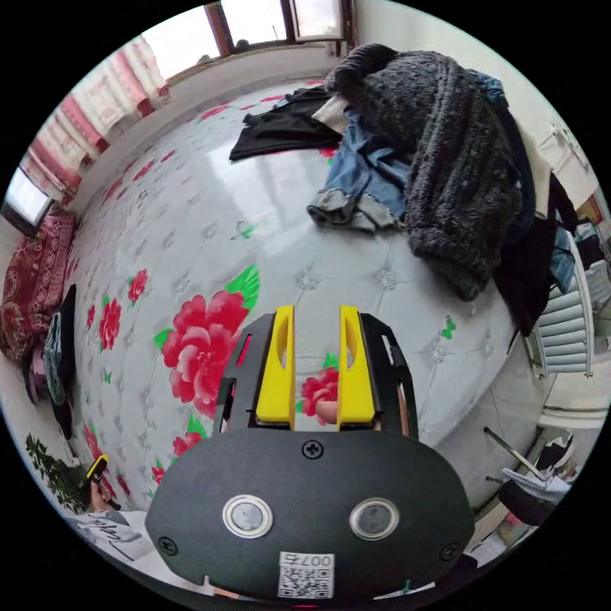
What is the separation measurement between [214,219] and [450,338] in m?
0.466

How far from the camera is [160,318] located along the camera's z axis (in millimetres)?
266

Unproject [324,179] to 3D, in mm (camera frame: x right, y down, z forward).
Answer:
(34, -265, 300)

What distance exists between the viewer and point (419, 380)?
0.694ft

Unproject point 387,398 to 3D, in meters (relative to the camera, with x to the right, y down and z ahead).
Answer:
(0.032, 0.035, 0.063)

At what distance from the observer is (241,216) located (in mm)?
293

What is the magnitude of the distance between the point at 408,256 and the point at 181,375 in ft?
1.368

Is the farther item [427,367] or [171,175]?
[171,175]

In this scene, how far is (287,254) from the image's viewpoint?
26.6 centimetres

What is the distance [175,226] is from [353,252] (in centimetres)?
38.7

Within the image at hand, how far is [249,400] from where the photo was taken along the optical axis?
6.5cm

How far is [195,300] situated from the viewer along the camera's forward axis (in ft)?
0.868

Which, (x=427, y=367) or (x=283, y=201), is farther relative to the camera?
(x=283, y=201)

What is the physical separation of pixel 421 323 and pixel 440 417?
0.494 ft

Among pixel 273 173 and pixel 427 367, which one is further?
pixel 273 173

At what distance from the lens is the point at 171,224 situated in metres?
0.317

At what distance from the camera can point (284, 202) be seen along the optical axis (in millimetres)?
292

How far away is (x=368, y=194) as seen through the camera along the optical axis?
263 mm

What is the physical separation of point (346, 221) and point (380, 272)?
99mm

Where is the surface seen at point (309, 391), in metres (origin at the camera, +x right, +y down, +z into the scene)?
(0.002, 0.104, 0.220)

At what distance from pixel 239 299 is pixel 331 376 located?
17.1cm
